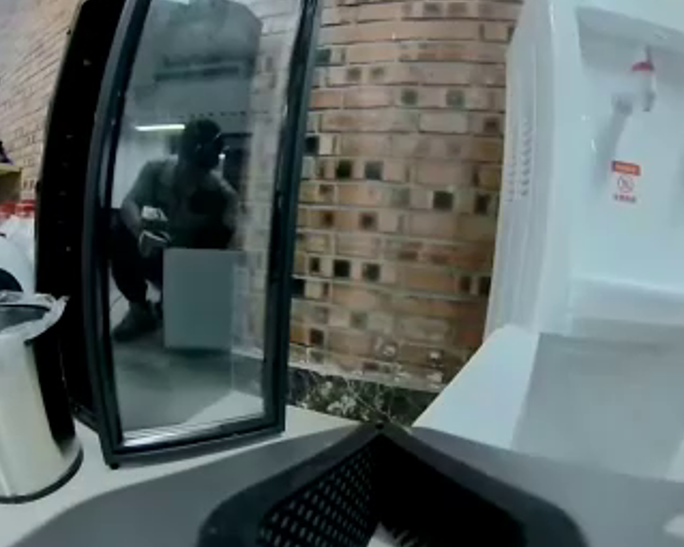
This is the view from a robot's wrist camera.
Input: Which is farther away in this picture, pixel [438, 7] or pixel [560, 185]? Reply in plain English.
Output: Probably pixel [438, 7].
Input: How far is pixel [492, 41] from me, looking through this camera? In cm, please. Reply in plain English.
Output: It's 61 centimeters away.
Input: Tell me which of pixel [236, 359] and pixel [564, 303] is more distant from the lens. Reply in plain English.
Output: The more distant is pixel [236, 359].
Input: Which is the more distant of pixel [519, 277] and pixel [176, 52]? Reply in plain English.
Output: Pixel [176, 52] is the more distant one.
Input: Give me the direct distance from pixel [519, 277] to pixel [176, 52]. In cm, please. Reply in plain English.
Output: Roughly 67 centimeters in a straight line.
